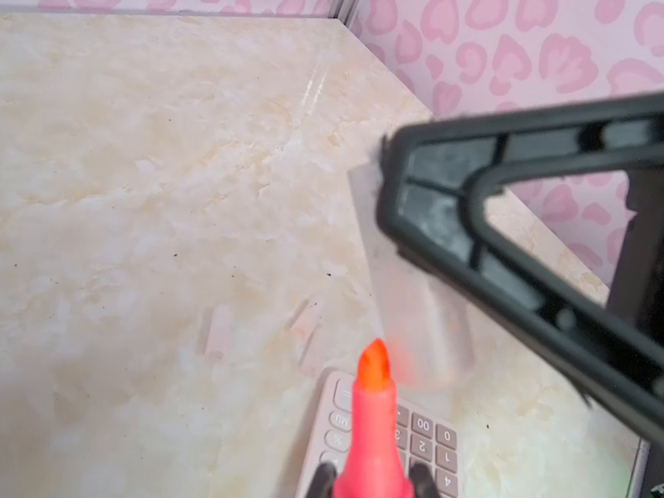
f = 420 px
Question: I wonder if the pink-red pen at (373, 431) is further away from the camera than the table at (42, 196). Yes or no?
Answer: No

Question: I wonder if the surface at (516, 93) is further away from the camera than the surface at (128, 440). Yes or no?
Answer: Yes

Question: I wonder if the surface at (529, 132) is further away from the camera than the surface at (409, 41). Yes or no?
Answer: No

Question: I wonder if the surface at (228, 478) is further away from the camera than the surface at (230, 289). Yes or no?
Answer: No

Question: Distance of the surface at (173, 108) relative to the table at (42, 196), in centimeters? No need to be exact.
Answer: About 16 cm

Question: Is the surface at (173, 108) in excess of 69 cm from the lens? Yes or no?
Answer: No

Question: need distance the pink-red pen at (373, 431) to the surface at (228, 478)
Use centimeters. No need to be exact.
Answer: About 23 cm

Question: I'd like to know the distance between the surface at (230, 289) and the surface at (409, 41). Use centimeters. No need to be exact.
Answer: About 57 cm

